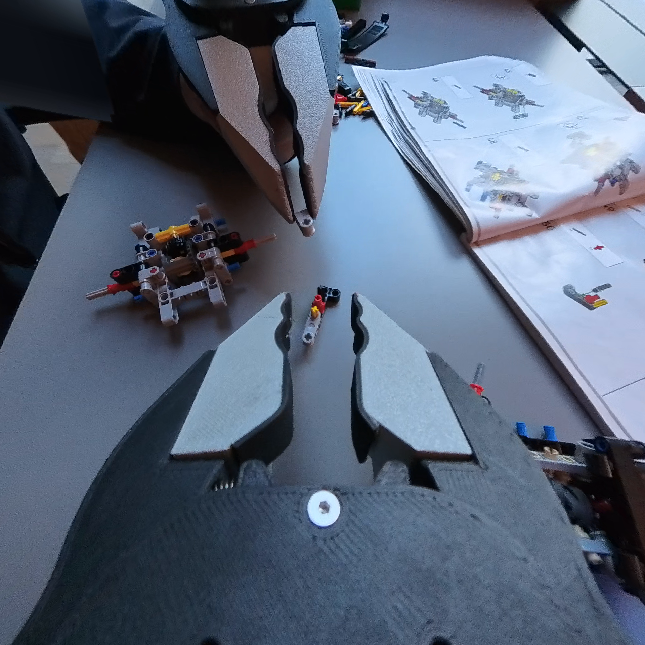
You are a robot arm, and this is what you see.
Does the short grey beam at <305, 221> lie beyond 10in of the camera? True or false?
False
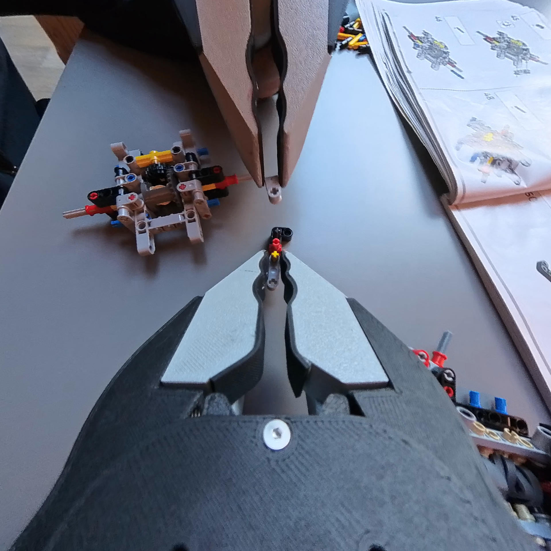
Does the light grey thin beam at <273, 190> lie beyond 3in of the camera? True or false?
True
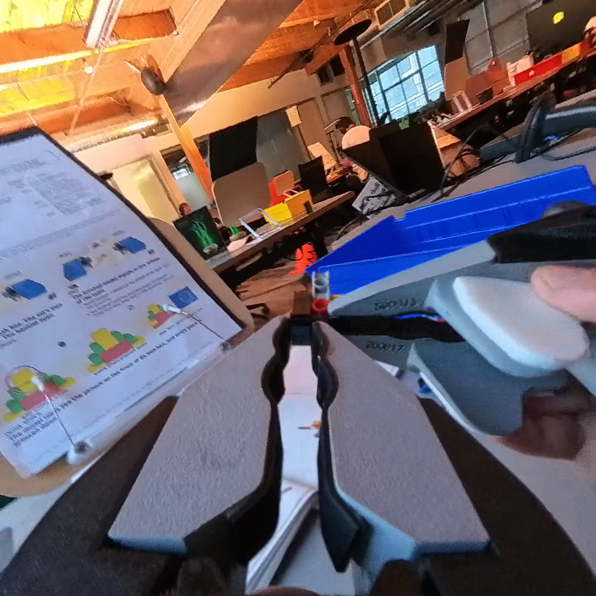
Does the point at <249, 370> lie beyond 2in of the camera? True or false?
True
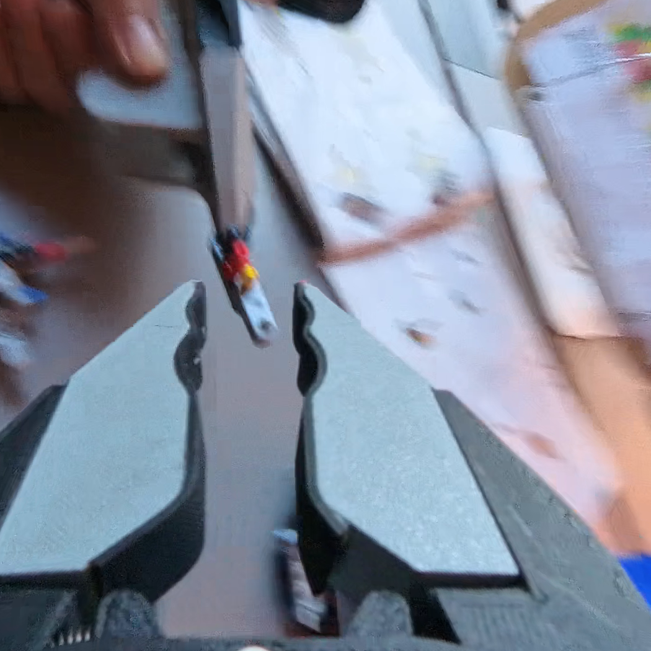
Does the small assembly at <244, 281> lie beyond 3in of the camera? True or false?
True
